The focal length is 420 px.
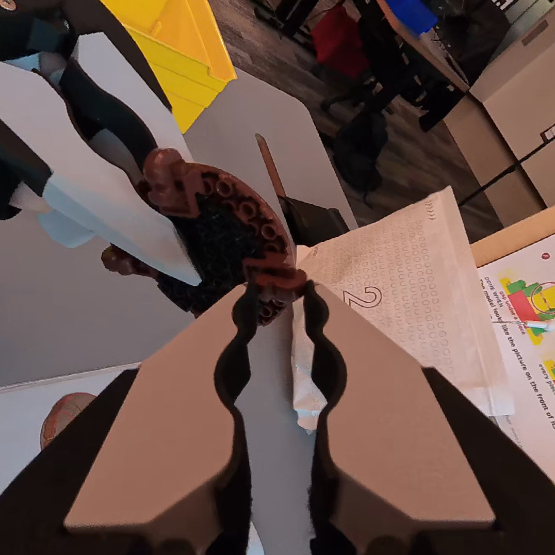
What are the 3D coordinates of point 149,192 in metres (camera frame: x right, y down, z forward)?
(-0.047, -0.030, 0.159)

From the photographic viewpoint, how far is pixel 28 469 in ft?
0.229

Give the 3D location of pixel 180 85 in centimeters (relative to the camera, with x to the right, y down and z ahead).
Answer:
(-10.4, -20.1, 47.7)

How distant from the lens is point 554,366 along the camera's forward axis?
359 mm

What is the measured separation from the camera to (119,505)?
6.3 cm

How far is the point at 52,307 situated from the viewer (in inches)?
12.76

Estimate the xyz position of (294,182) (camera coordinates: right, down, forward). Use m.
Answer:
(0.027, -0.139, 0.660)

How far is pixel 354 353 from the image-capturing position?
0.321ft

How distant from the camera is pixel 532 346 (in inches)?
14.65

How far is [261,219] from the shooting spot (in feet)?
0.521

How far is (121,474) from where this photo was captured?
68 mm

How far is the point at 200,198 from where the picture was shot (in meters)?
0.156
